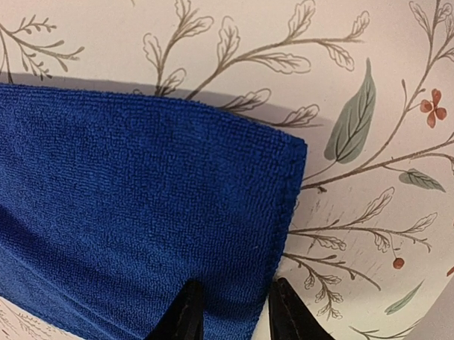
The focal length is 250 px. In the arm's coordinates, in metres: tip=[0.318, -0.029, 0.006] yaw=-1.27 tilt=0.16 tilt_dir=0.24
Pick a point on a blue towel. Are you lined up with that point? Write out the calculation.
Blue towel: pixel (129, 196)
Spot straight below the gripper: (236, 289)
Offset right in the picture ≈ -0.035 m
Offset up in the picture ≈ 0.042 m
Picture right, in the arm's axes = (cos(yaw), sin(yaw)) = (cos(-1.27), sin(-1.27)) = (0.296, -0.955)
Picture up, in the arm's axes = (-sin(yaw), cos(yaw)) = (0.955, 0.296)
Move = offset right * picture right + offset up * picture up = -0.035 * (0.296, -0.955) + 0.042 * (0.955, 0.296) = (0.030, 0.046) m
New position = tip + move = (0.318, -0.029) + (0.030, 0.046) = (0.348, 0.017) m
Length of the move = sqrt(0.030^2 + 0.046^2) = 0.055 m
Lined up (within 0.02 m)? 0.055 >= 0.02, so no
